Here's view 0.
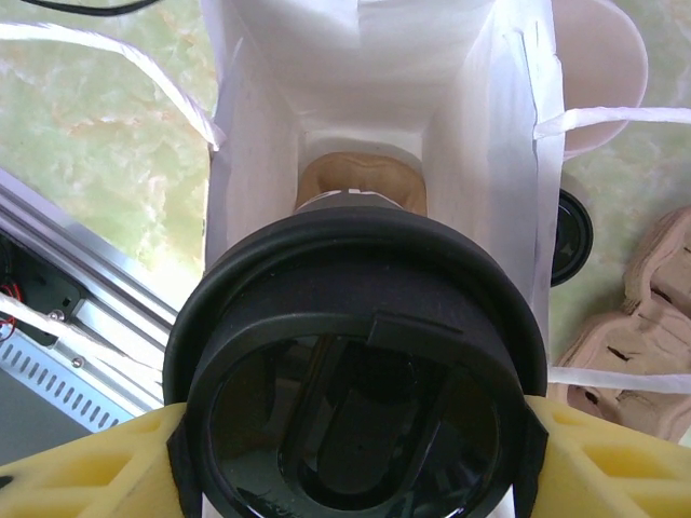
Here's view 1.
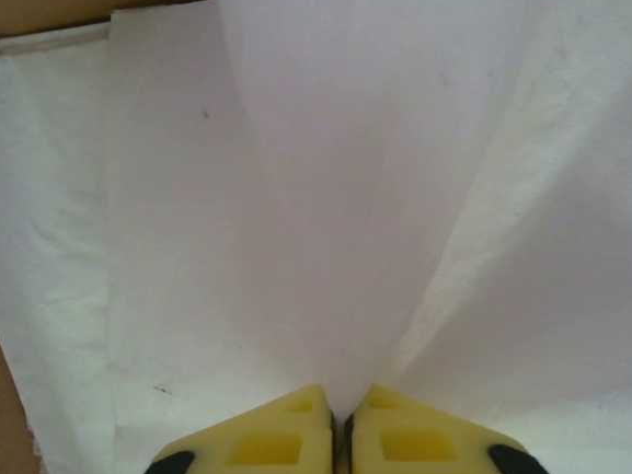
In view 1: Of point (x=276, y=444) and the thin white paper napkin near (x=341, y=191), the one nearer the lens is point (x=276, y=444).
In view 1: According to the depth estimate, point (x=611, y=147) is 103 mm from the camera.
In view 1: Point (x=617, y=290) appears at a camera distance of 106 mm.
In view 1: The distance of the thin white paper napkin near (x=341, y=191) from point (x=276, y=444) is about 62 mm.
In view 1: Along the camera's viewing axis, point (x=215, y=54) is 113 mm out.
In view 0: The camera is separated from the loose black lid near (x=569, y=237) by 340 mm.
